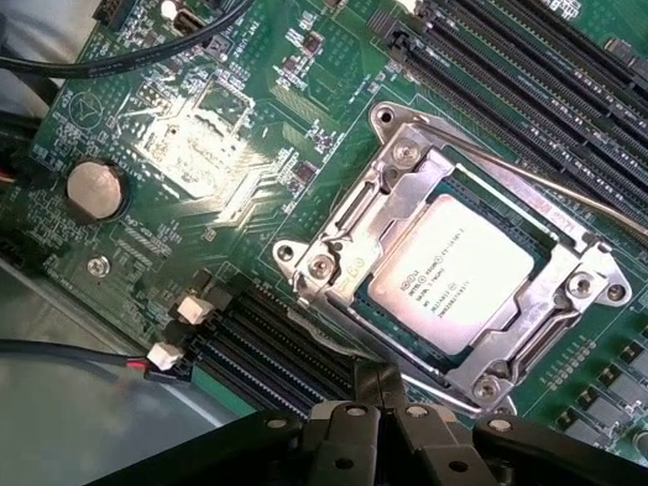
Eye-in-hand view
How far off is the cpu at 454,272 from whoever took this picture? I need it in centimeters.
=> 15.2
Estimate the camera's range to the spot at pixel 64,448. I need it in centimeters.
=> 17.5
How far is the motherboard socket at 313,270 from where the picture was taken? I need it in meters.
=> 0.161
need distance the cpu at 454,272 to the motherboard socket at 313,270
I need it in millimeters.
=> 45
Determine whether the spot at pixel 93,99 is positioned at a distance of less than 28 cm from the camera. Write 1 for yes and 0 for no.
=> 1
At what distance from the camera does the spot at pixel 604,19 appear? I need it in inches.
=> 5.5
